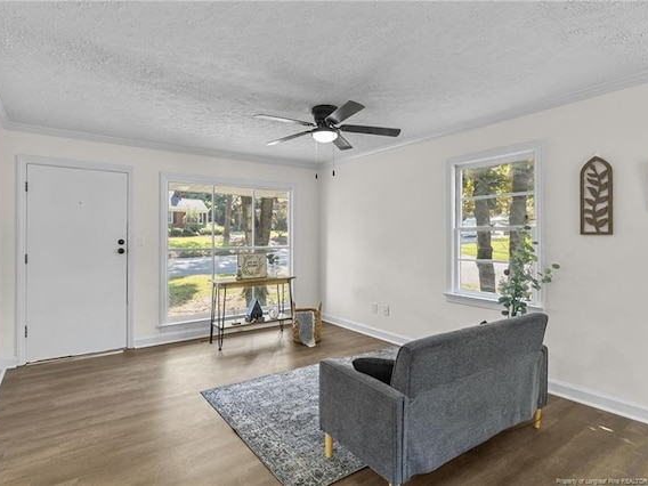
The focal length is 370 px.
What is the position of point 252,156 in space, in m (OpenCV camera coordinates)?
(-1.00, -1.21, 5.16)

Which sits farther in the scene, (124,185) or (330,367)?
(124,185)

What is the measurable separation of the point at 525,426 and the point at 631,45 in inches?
100

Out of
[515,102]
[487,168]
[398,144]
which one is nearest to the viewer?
[515,102]

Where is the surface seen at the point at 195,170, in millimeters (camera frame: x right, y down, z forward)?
(-1679, -946, 4790)

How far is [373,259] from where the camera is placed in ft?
16.3

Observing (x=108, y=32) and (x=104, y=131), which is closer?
(x=108, y=32)

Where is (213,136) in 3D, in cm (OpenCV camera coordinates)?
(-125, -120, 415)

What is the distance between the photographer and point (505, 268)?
3.67m

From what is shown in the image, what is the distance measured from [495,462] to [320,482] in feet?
3.45

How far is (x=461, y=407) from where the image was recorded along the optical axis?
199cm

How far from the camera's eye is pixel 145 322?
14.5 feet

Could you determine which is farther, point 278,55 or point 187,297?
point 187,297

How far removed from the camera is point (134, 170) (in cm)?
433

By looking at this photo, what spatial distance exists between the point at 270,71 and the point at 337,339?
11.0 feet

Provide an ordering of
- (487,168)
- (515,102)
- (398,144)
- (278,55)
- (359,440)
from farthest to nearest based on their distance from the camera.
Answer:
(398,144) > (487,168) > (515,102) > (278,55) > (359,440)

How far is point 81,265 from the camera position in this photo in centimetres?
401

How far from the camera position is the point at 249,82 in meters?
2.73

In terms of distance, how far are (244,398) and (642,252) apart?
3187mm

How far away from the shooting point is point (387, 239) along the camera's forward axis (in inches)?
187

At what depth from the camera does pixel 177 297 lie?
4.75 metres

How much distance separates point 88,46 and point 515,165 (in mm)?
3553

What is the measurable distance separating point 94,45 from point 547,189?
3.54 metres
